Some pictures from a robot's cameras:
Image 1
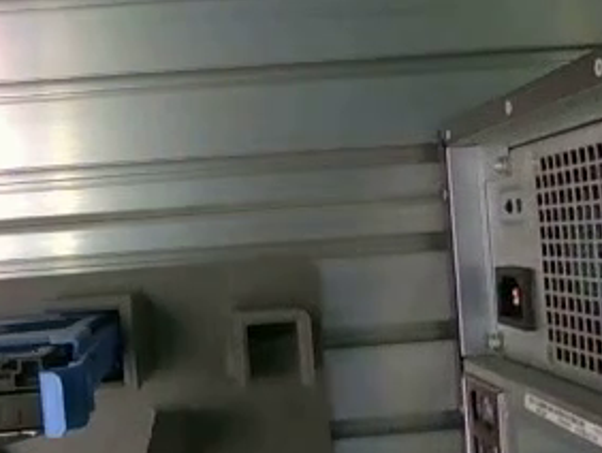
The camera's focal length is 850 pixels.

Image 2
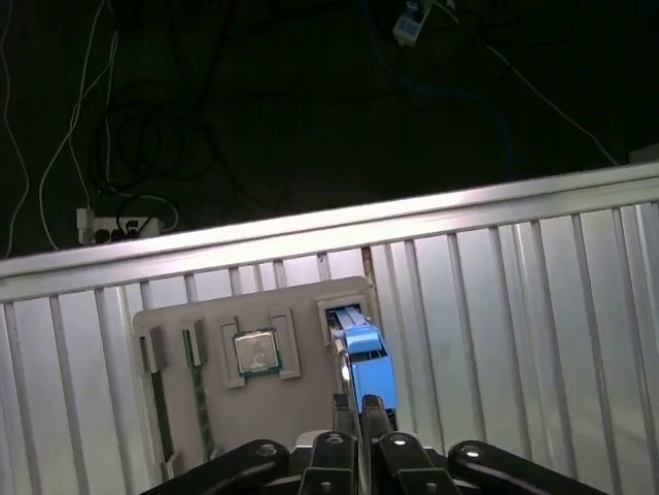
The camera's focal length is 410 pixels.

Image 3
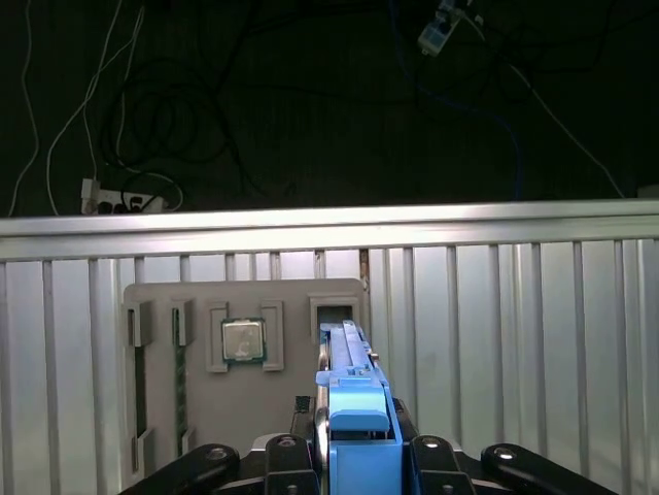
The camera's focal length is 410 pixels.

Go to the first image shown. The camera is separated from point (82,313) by 13.0in.
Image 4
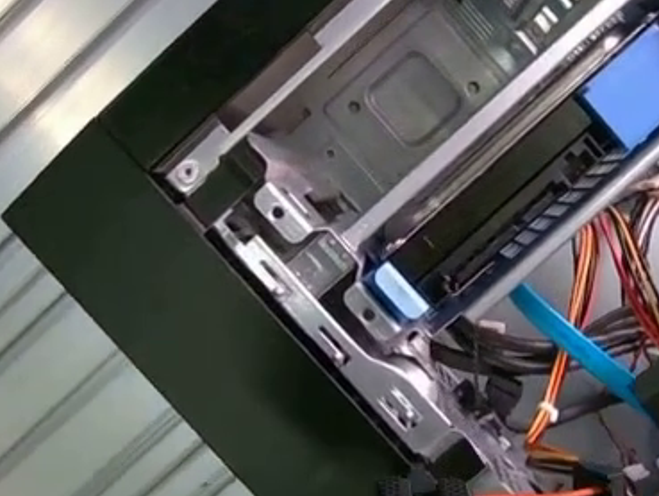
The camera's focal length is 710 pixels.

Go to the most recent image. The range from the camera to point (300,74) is 6.9in.
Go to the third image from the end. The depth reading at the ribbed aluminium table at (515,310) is 14.7in.
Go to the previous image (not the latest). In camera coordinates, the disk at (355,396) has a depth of 5.0in.
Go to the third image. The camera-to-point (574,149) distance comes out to 48.8in.
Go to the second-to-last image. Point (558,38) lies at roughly 48.3in from the camera.
